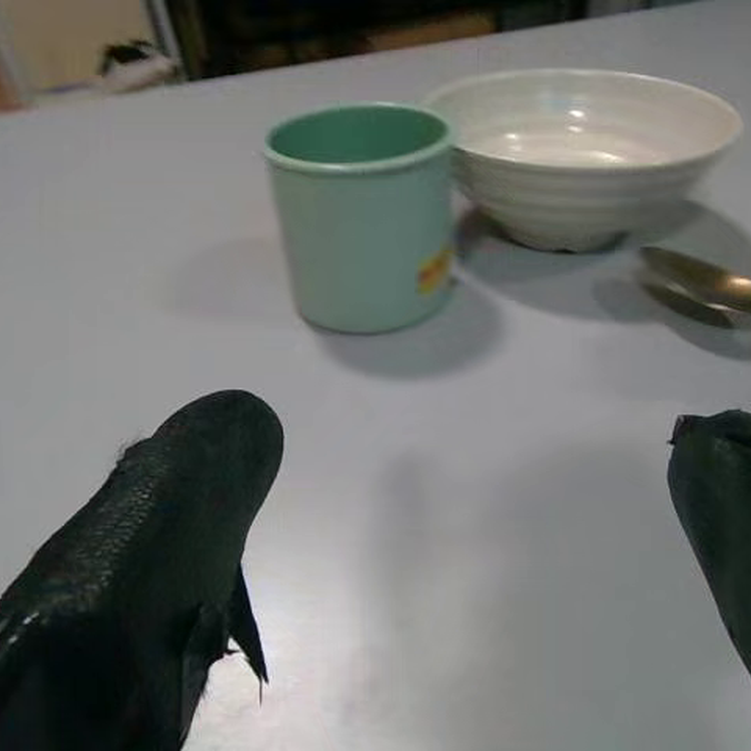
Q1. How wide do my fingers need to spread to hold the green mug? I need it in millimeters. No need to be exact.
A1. 81 mm.

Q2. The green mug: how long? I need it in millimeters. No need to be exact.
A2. 114 mm.

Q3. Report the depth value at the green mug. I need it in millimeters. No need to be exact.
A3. 265 mm.

